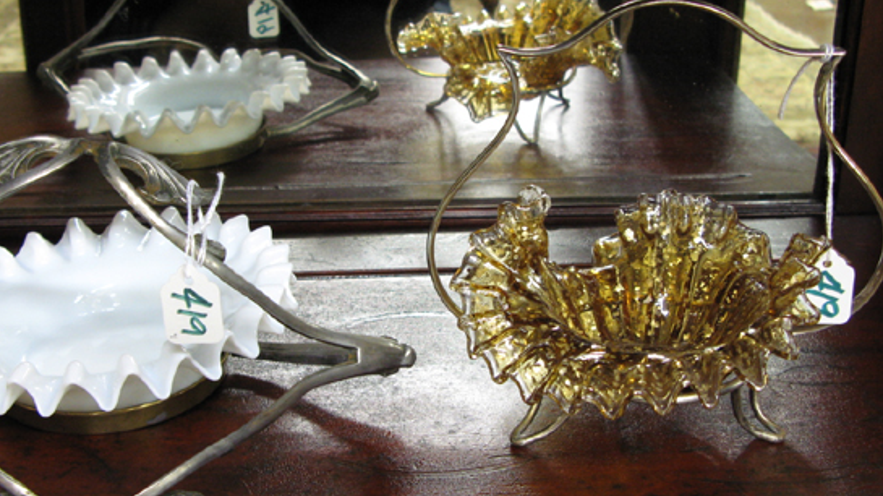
What's the actual width across the gold glass bowl footed stand @ 644,282?
A) 12 centimetres
B) 8 centimetres
C) 19 centimetres
D) 5 centimetres
C) 19 centimetres
How much does the brass bowl base @ 117,415 measure along its longest side?
A) 10 centimetres
B) 6 centimetres
C) 2 centimetres
D) 4 centimetres
A) 10 centimetres
In this picture, how far from the camera is the gold glass bowl footed stand @ 644,282?
A) 73 centimetres
B) 282 centimetres
C) 143 centimetres
A) 73 centimetres
